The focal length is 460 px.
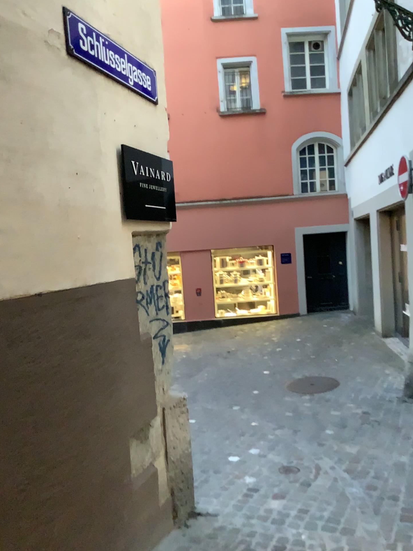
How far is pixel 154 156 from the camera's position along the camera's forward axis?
280 centimetres

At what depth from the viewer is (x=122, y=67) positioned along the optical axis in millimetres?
2506

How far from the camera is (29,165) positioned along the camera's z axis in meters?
1.83

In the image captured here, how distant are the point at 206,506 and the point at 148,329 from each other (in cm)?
143

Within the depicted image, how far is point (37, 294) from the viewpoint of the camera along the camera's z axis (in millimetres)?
1854

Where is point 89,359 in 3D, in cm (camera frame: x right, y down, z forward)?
(-55, 39, 215)

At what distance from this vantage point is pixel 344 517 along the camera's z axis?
119 inches

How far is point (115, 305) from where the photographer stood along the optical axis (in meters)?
2.41

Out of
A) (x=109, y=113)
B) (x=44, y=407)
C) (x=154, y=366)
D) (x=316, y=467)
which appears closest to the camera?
(x=44, y=407)

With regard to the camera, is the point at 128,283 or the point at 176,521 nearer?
the point at 128,283

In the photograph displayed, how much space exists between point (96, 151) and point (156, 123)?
2.39 feet

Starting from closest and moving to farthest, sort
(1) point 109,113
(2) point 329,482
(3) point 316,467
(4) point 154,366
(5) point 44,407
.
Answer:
(5) point 44,407, (1) point 109,113, (4) point 154,366, (2) point 329,482, (3) point 316,467

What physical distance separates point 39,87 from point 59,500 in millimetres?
1715

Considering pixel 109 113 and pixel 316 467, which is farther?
pixel 316 467

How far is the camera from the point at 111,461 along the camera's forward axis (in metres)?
2.29

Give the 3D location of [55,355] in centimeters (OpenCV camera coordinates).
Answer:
(-63, 33, 193)

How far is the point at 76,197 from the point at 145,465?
1.56 metres

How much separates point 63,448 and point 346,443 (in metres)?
3.07

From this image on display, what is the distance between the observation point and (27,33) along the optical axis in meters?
1.85

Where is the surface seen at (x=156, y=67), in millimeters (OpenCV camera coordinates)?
(-321, -1338, 2946)

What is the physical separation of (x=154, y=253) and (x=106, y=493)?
53.2 inches

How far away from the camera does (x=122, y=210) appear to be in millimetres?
2480
